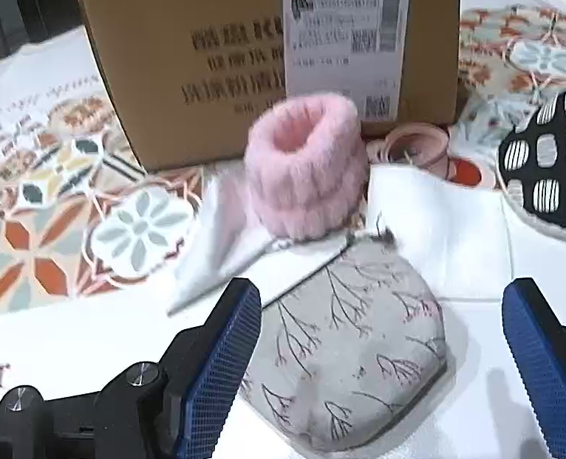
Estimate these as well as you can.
What's nearer the camera in this picture, point (106, 367) or point (142, 199)? Point (106, 367).
What's nearer the camera in this picture, point (428, 199) or point (471, 354)? Point (471, 354).
What's nearer the camera in this picture, point (445, 451) or point (393, 211)? Point (445, 451).
What depth would a depth sensor at the camera report for point (414, 167) in inches? Round it. About 10 in.
